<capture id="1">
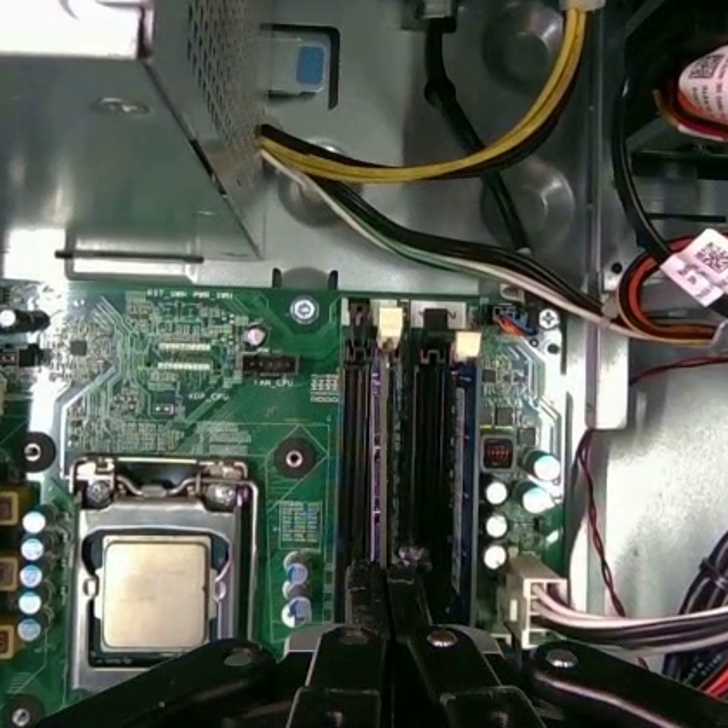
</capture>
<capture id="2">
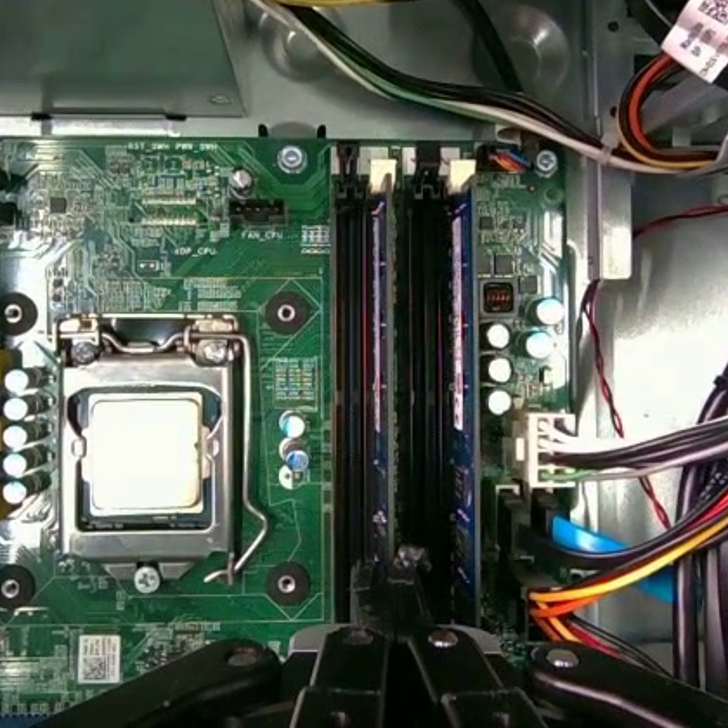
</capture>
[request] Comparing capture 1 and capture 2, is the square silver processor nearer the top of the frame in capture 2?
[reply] yes
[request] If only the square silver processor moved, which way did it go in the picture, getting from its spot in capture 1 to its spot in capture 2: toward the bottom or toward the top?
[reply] toward the top
